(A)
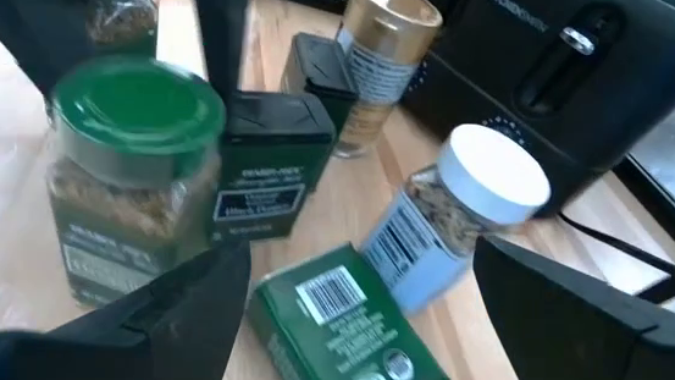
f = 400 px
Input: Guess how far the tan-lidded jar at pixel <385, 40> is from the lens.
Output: 9.1 inches.
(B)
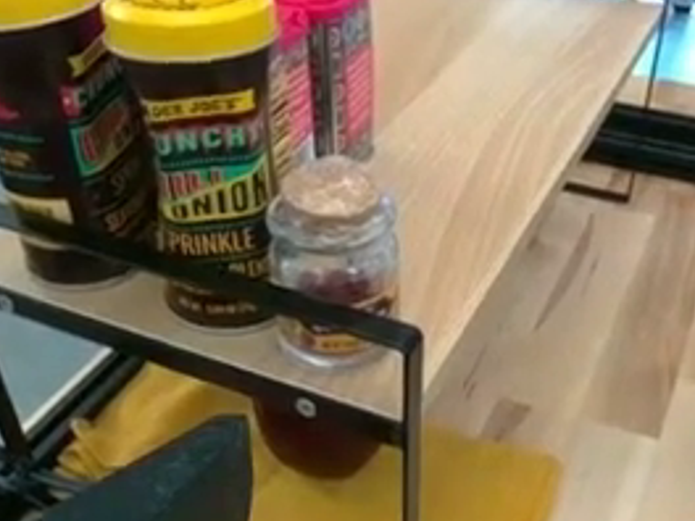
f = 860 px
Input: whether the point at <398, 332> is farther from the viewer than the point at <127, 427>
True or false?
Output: False.
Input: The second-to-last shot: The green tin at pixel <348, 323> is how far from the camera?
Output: 6.7 inches.
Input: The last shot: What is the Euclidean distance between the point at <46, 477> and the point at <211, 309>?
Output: 6.8 inches.
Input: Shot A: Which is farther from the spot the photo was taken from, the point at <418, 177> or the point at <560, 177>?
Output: The point at <560, 177>.
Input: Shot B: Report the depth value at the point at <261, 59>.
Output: 9.9 inches.
